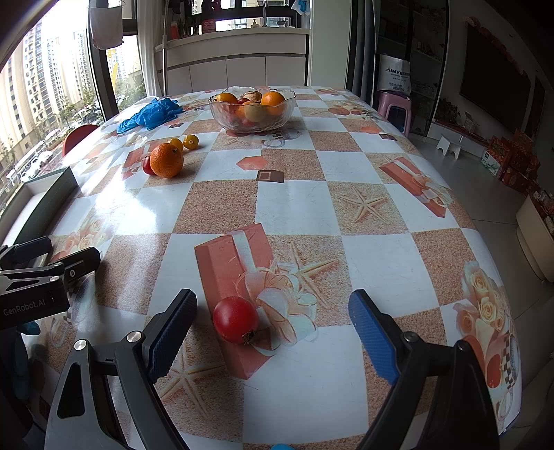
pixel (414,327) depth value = 0.099 m
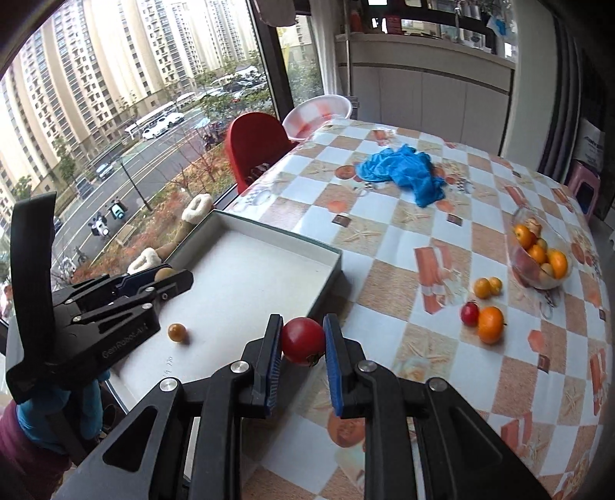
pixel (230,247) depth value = 0.326 m
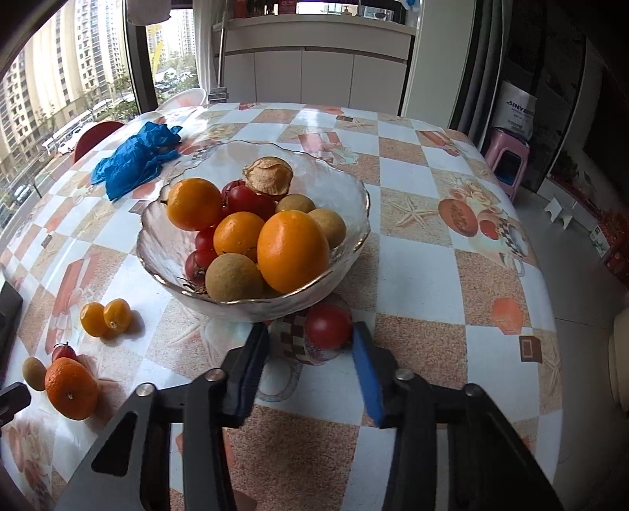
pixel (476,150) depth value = 0.292 m
